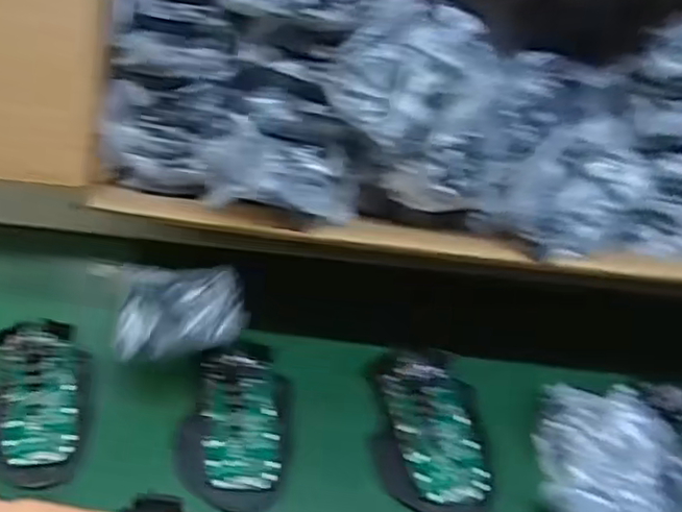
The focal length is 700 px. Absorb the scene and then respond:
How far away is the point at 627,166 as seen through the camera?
1.383ft

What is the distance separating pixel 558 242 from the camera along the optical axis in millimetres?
404

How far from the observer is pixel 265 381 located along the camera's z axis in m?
0.463

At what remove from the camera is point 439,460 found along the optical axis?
45.5cm

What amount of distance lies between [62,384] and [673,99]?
1.302 feet

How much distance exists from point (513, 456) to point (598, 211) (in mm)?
159

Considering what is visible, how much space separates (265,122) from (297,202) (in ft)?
0.222

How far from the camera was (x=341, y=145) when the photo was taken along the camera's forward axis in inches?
16.81

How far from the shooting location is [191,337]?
386 millimetres

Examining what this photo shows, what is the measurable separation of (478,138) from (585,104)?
0.277 feet

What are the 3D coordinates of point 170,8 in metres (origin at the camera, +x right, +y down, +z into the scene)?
(-0.100, -0.141, 0.400)

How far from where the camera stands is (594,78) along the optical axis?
19.01 inches

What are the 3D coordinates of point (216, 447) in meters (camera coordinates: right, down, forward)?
(-0.080, 0.121, 0.425)

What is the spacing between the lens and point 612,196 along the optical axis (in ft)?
1.379

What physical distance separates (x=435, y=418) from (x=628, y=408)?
0.379 ft

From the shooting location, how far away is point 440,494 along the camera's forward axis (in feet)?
1.445

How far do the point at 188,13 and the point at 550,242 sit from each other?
0.236 m

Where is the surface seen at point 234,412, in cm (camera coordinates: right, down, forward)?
(-7.1, 10.2, 44.3)
